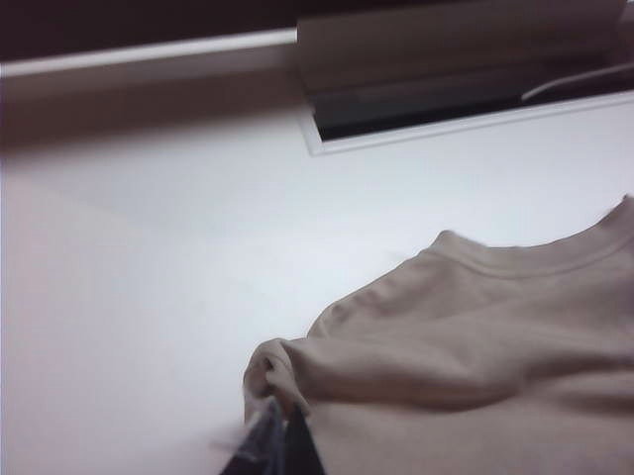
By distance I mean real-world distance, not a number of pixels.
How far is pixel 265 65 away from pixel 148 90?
4.55 inches

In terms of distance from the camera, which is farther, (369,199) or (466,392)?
(369,199)

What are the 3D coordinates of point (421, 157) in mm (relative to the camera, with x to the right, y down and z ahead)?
(86, -72, 401)

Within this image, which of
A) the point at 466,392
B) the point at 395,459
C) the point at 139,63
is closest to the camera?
the point at 395,459

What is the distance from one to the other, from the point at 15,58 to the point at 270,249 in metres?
0.290

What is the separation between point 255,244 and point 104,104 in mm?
206

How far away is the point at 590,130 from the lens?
16.89 inches

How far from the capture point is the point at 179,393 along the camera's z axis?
0.287 m

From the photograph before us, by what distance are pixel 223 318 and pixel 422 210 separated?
180mm

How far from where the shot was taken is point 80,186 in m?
0.364

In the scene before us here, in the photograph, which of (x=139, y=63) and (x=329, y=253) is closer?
(x=329, y=253)

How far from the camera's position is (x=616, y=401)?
0.283 meters

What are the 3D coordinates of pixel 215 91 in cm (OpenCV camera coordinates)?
(-10.5, -14.0, 42.9)

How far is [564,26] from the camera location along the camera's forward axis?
48.9 cm

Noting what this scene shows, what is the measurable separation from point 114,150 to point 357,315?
0.249 metres

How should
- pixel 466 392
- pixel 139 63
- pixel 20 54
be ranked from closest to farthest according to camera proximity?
pixel 466 392
pixel 20 54
pixel 139 63

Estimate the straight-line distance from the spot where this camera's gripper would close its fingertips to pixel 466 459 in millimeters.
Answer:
193

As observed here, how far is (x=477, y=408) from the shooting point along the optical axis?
0.273 metres

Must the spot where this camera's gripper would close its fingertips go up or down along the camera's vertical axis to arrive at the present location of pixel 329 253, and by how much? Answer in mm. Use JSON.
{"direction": "up", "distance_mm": 26}

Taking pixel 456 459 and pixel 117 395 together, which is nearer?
pixel 456 459

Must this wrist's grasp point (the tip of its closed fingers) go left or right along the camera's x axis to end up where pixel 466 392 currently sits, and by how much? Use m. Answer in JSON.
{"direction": "right", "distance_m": 0.093}

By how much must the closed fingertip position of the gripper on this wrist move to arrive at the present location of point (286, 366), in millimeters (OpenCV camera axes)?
(-11, 28, 135)

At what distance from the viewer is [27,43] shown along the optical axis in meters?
0.385

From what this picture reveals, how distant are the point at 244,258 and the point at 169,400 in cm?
10.8

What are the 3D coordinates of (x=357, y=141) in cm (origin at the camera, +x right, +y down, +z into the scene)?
(2.9, -8.9, 40.7)

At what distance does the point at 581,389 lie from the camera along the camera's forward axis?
28.6cm

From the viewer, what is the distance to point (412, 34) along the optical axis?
443 millimetres
